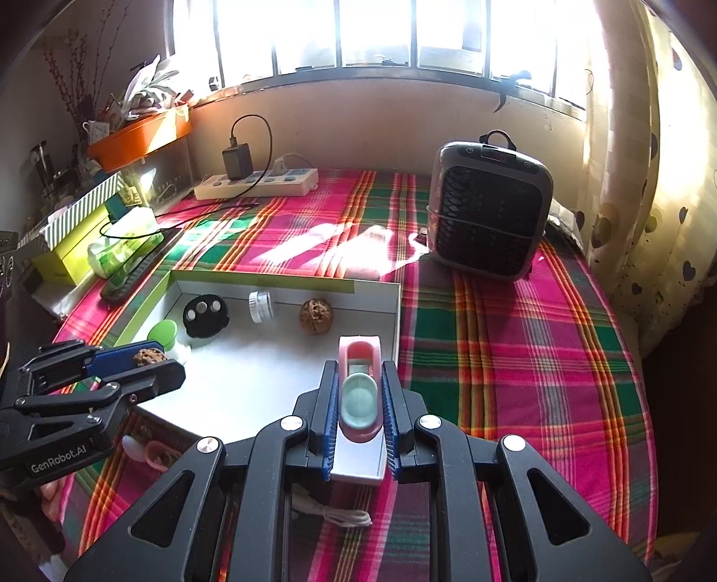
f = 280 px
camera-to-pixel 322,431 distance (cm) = 7.6
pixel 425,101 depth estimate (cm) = 39.7
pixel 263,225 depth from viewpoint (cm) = 36.6
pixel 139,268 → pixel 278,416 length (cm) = 31.6
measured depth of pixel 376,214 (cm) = 37.7
